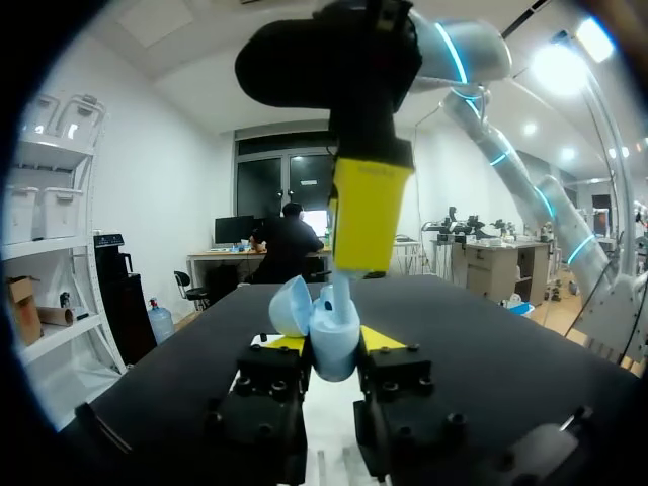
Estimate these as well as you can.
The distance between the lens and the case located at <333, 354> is 9.3 cm.
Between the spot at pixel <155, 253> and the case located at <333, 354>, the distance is 222.2 cm.
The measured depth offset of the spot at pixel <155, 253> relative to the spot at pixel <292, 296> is 141.1 cm.
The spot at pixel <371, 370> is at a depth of 7.0 cm.
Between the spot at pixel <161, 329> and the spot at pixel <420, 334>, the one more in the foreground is the spot at pixel <420, 334>.
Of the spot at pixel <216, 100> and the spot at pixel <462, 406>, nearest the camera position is the spot at pixel <462, 406>.
